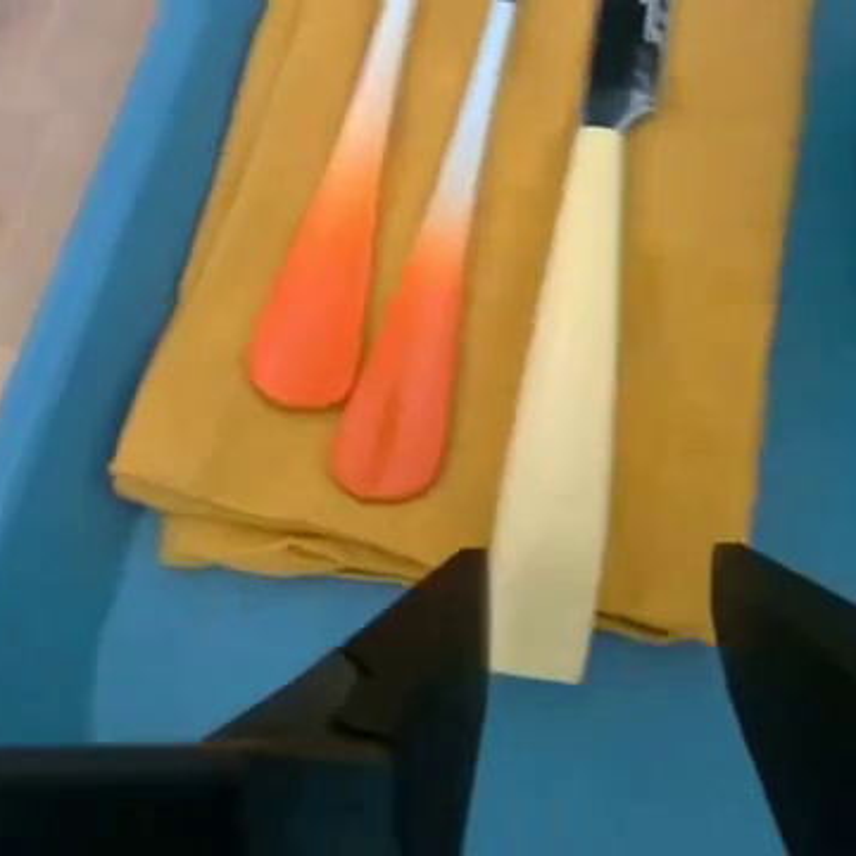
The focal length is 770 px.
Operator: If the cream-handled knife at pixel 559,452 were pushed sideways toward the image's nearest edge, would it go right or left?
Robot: right
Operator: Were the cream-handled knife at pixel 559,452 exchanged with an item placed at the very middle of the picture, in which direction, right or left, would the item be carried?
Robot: right
